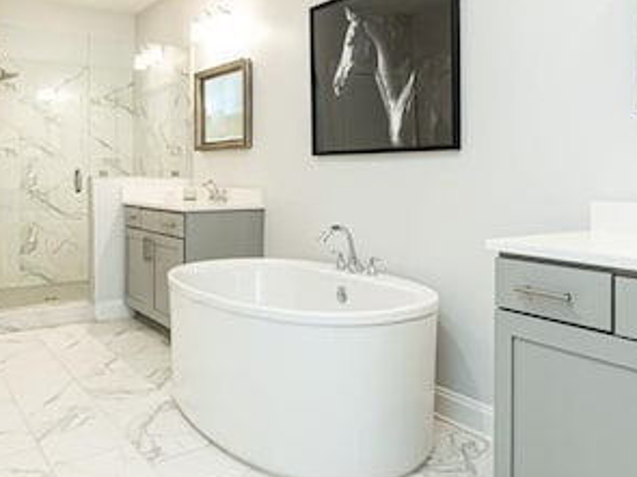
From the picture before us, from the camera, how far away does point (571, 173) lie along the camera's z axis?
2.22 metres

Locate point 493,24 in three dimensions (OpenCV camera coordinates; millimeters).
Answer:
(681, -830, 2450)

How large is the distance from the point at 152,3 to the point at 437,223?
4088 millimetres

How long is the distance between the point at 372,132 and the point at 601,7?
4.24ft

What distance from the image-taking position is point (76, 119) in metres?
6.08

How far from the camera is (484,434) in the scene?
2653 mm

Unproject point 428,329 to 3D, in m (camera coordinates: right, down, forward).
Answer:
(0.40, 0.32, 2.39)

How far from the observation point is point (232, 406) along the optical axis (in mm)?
2584

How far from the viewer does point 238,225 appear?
13.6ft

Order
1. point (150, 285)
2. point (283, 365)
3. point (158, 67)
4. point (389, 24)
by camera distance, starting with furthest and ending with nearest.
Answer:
point (158, 67), point (150, 285), point (389, 24), point (283, 365)

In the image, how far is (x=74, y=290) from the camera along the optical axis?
5.98m

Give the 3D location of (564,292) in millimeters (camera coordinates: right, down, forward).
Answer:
(629, 135, 1665)

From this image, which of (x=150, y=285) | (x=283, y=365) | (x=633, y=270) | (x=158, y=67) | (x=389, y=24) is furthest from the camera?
(x=158, y=67)

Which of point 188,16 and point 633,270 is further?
point 188,16

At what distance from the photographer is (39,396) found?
334 cm

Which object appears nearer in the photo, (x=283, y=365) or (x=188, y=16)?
(x=283, y=365)

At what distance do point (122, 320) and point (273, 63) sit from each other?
2.18m

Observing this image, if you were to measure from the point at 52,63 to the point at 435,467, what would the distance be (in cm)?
503

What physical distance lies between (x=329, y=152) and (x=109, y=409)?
159cm

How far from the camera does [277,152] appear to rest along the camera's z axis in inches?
157

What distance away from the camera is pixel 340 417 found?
2294mm

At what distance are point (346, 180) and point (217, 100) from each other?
1.65m

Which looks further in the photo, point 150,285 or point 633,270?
point 150,285
